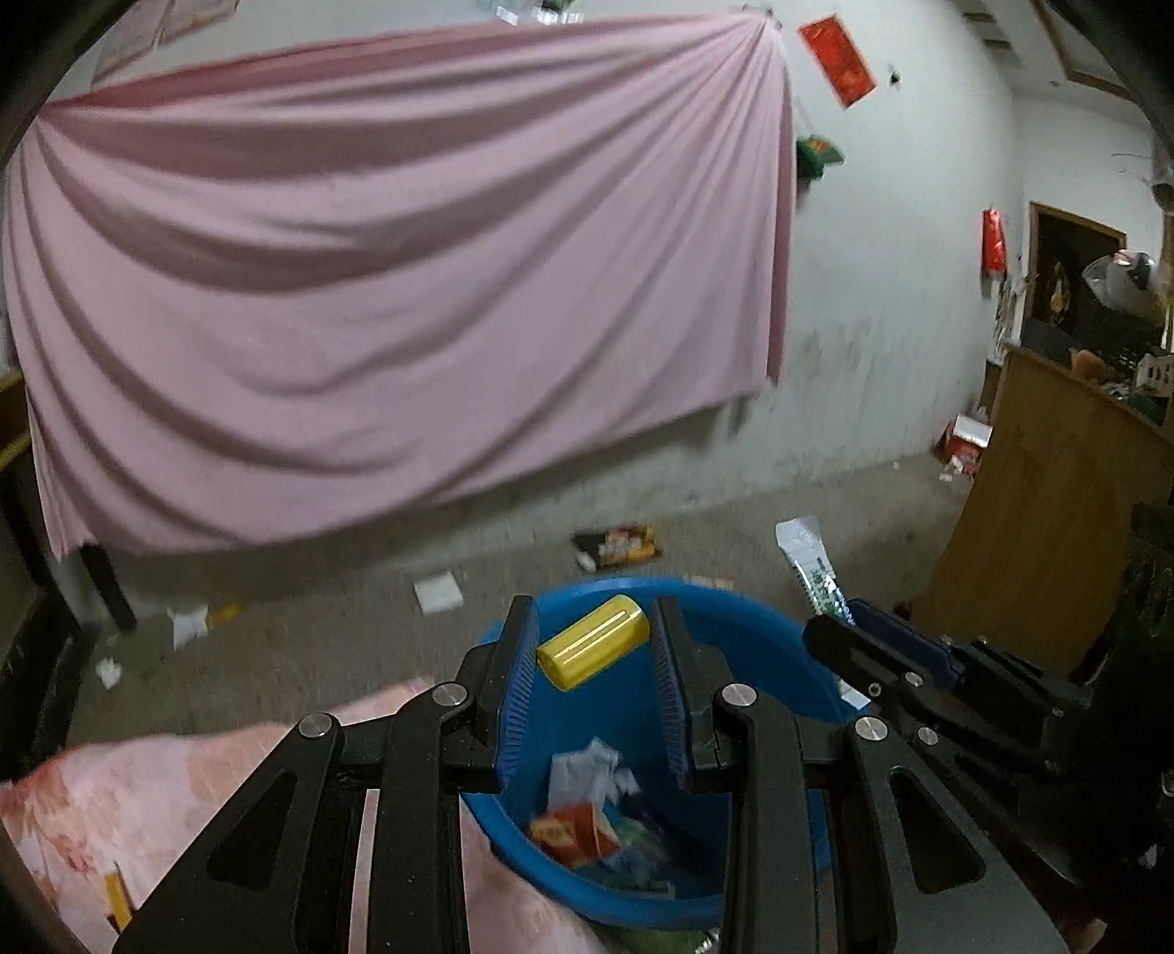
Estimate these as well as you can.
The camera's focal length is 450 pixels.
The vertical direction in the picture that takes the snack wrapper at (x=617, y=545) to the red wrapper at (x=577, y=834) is down.
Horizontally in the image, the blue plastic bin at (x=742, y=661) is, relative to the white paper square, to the right.
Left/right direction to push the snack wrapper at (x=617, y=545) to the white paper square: left.
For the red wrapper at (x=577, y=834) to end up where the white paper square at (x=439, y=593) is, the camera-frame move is 32.5 cm left, 10.1 cm up and 61.8 cm forward.
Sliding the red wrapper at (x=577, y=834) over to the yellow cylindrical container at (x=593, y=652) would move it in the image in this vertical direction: up.
